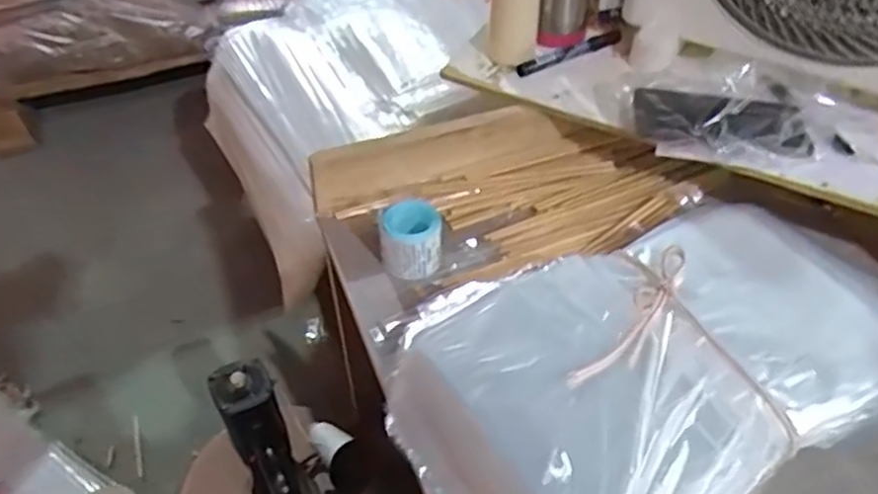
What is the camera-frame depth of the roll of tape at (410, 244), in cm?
63.5
